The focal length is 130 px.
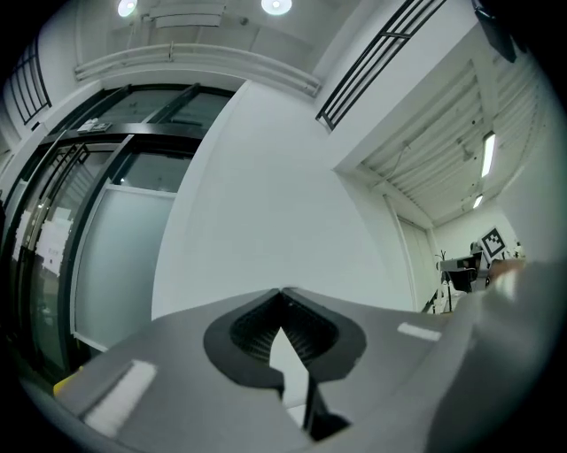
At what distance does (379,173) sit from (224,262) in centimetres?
226.7

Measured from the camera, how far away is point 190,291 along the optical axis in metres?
0.450

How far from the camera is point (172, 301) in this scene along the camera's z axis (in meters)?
0.399

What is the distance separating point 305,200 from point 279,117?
1.238 meters

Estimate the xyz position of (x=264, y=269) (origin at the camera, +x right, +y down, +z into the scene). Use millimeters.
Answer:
(-75, 220, 616)

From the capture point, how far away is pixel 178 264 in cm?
46.7

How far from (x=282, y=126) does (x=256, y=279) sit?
4.969 ft

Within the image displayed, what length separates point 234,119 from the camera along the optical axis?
1.025m

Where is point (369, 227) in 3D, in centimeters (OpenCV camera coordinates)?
(88.1, 4.4, 117.5)

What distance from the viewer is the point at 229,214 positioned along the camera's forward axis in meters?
0.656

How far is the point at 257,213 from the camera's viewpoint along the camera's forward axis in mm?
722

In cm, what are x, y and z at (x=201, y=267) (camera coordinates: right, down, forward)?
(-33.4, 18.9, 50.8)

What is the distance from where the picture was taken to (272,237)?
27.57 inches

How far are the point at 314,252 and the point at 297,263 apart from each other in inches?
5.39

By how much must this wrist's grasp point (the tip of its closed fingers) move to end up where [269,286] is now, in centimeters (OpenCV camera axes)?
(-5.7, 24.3, 48.5)

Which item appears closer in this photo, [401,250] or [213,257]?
[213,257]

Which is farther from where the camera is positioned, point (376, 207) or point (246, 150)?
point (376, 207)

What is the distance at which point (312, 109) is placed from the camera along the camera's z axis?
216.7cm

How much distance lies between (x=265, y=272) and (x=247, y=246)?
153 millimetres

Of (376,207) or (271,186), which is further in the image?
(376,207)

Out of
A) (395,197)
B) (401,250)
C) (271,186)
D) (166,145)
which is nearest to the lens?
(271,186)

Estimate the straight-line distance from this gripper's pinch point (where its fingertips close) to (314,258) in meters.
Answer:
0.691

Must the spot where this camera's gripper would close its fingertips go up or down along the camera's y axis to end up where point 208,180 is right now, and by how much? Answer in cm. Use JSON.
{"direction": "up", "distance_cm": 29.7}

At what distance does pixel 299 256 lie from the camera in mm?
720

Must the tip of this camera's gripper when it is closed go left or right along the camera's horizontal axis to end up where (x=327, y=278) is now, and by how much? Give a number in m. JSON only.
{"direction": "right", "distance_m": 0.269}

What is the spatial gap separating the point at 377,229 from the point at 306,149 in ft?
3.722

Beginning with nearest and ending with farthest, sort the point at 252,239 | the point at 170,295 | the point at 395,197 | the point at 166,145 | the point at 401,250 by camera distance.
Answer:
the point at 170,295 → the point at 252,239 → the point at 166,145 → the point at 401,250 → the point at 395,197
